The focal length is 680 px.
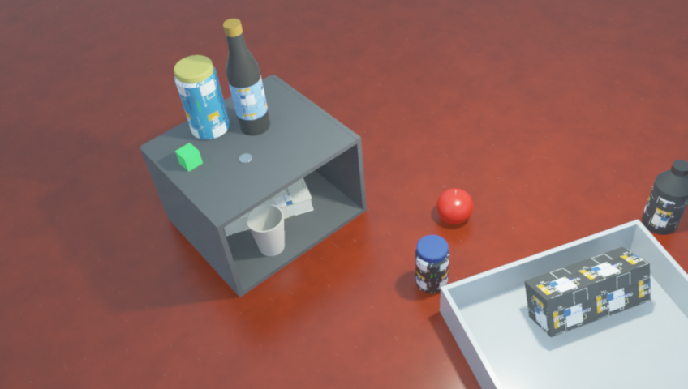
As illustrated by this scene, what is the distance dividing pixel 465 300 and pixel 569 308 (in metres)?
0.183

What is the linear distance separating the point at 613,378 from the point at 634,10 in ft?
3.745

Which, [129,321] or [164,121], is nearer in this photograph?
[129,321]

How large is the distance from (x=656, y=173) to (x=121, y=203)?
1.159 m

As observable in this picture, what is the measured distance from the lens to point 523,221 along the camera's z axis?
138.2cm

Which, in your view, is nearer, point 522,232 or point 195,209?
point 195,209

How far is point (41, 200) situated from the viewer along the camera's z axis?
1.535 metres

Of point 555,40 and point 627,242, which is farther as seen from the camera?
point 555,40

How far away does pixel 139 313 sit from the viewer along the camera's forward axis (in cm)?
130.2

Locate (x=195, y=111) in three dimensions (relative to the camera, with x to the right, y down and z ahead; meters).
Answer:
(-0.274, -0.154, 1.260)

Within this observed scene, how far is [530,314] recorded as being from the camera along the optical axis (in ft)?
3.988

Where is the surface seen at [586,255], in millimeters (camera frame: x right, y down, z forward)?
(453, 115, 1277)

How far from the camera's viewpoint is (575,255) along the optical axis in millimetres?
1264

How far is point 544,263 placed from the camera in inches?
49.06

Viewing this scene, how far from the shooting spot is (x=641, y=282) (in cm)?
117.4

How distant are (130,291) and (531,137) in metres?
0.930

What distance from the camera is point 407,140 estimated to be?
5.169ft

